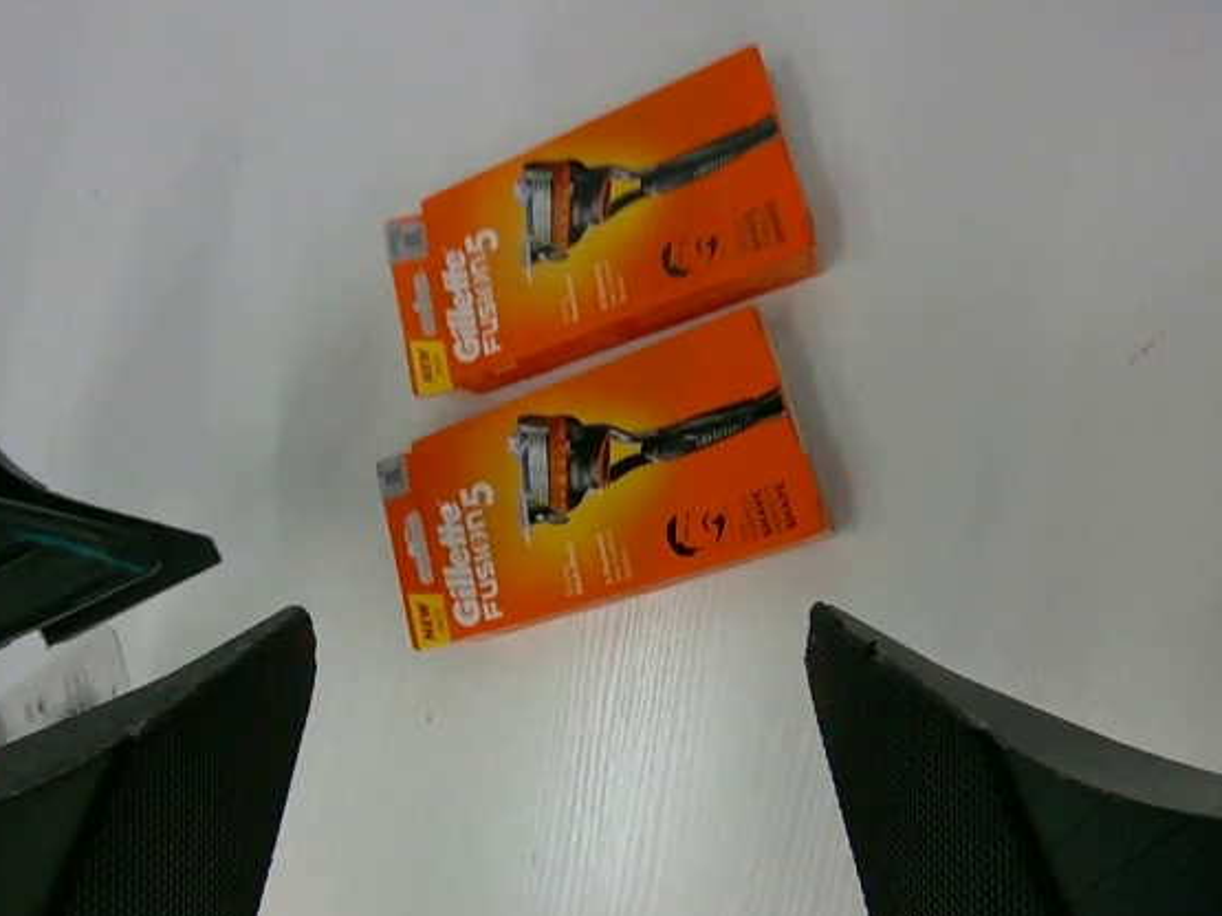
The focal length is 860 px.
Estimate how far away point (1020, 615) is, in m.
0.32
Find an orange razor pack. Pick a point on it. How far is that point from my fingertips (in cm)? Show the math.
Where the fingertips would meet: pixel (555, 628), depth: about 14.9 cm
Orange razor pack: pixel (661, 214), depth: about 37.7 cm
Ahead = object depth - fingertip depth = 37.7 - 14.9 = 22.8 cm
Right of the fingertips: about 4.4 cm
Down from the fingertips: about -15.0 cm
Straight-line distance = sqrt(ahead^2 + right^2 + down^2) = sqrt(22.8^2 + 4.4^2 + (-15.0)^2) = 27.6 cm
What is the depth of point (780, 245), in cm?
35.3
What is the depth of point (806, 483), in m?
0.34
